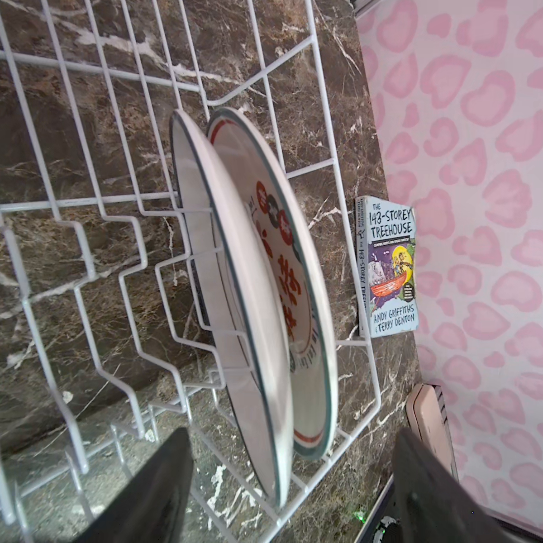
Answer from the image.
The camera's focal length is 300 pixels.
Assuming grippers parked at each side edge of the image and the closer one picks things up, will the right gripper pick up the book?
Yes.

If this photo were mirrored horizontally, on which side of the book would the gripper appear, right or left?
Right.

